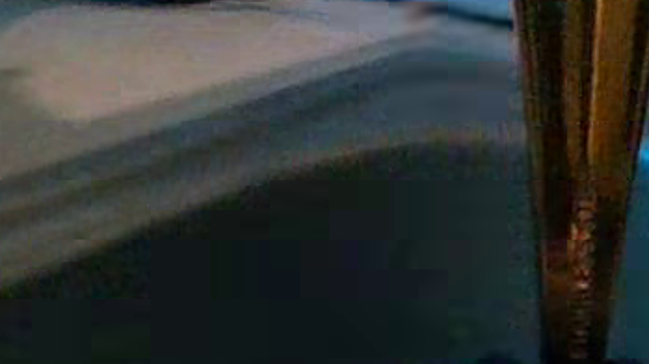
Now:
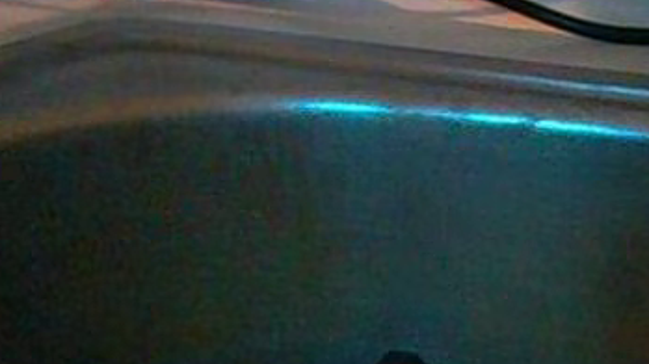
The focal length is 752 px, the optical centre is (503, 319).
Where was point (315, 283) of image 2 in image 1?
hidden
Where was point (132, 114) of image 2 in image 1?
[458, 138]
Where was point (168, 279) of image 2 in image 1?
[455, 286]
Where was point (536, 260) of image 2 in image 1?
out of view
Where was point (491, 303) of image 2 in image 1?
out of view
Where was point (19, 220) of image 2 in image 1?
[356, 220]
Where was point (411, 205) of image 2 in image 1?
out of view
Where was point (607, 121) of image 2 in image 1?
out of view
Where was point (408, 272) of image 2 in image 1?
out of view
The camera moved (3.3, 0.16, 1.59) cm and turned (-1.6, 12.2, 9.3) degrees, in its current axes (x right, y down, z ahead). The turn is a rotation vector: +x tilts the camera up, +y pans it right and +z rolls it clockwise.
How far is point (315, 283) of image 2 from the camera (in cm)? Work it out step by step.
Same point in image 1: hidden, so can't triangulate
Depth by eye ~ 25.9 cm
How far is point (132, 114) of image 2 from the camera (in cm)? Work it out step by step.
Same point in image 1: (458, 138)
Lens distortion: small
Without the rotation = (458, 138) rotated by (1.6, -12.2, -9.3) degrees = (260, 131)
Parallax in x = 260 - 132 = 128 px
Pixels from centre = 260 - 503 = -243 px
Depth = (focal length * move right - pixels from centre * move ahead) / parallax = (752 * 3.3 - (-243) * 1.59) / 128 = (2481.6 - (-386.37)) / 128 = 2867.97 / 128 = 22.4 cm
